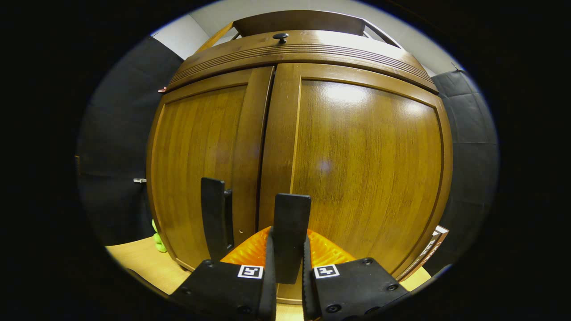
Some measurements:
Which of the spot at pixel (192,253) or the spot at pixel (403,179) is the shorter distance from the camera?
spot at pixel (403,179)

Compute the depth of the spot at pixel (320,150) in camera coordinates. [metres]
0.157

From this vantage point, how far off is the spot at pixel (193,92) (metres)?
0.196

When you look at this picture and think about how far things are from the camera, which would you say is nearer, the spot at pixel (330,115) or the spot at pixel (239,66)?
spot at pixel (330,115)

